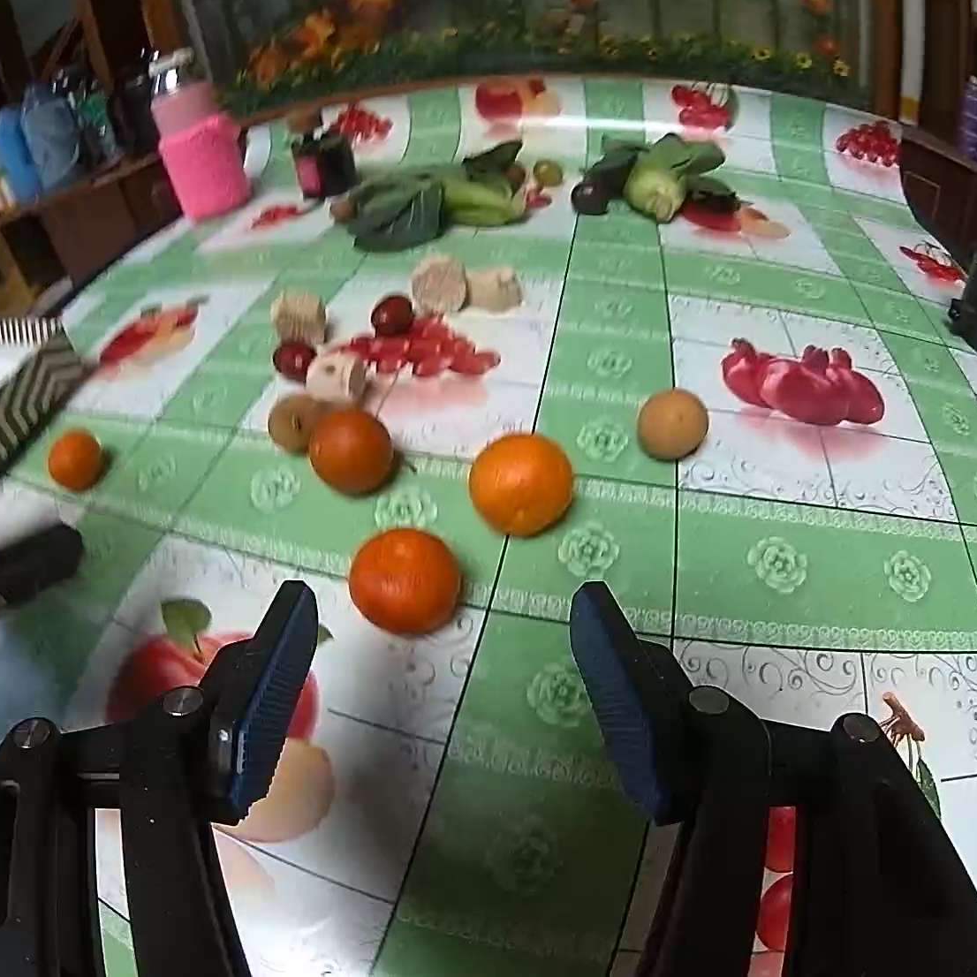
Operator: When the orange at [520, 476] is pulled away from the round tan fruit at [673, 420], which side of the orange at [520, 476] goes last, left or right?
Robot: right
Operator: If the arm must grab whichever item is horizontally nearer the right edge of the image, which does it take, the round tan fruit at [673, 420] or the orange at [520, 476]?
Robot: the round tan fruit
